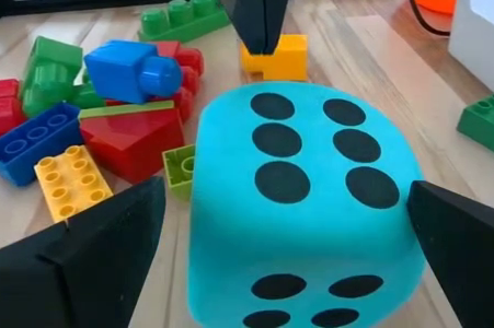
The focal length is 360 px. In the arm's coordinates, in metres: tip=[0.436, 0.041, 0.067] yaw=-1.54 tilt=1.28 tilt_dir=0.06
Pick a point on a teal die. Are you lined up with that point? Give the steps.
Teal die: at (307, 260)
Where the gripper would land if lowered straight down: (290, 192)
Error right in the image: about 0.003 m
Error up in the image: about -0.019 m
Image right, in the arm's axes = (cos(yaw), sin(yaw)) = (cos(-1.54), sin(-1.54)) = (0.031, -1.000)
Image up, in the arm's axes = (-sin(yaw), cos(yaw)) = (1.000, 0.031)
Move = error right * image right + error up * image up = 0.003 * (0.031, -1.000) + (-0.019) * (1.000, 0.031) = (-0.019, -0.004) m
Goal = tip + move = (0.436, 0.041) + (-0.019, -0.004) = (0.417, 0.037) m
Length of the move = sqrt((-0.019)^2 + (-0.004)^2) = 0.019 m
Lined up (within 0.02 m)? 0.019 < 0.02, so yes
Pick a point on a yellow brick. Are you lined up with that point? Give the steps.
Yellow brick: at (71, 179)
Where the gripper would land if lowered straight down: (290, 192)
Error right in the image: about -0.123 m
Error up in the image: about 0.071 m
Image right, in the arm's axes = (cos(yaw), sin(yaw)) = (cos(-1.54), sin(-1.54)) = (0.031, -1.000)
Image up, in the arm's axes = (-sin(yaw), cos(yaw)) = (1.000, 0.031)
Move = error right * image right + error up * image up = -0.123 * (0.031, -1.000) + 0.071 * (1.000, 0.031) = (0.067, 0.125) m
Goal = tip + move = (0.436, 0.041) + (0.067, 0.125) = (0.503, 0.166) m
Length of the move = sqrt(0.067^2 + 0.125^2) = 0.142 m
Lined up (within 0.02 m)? 0.142 >= 0.02, so no
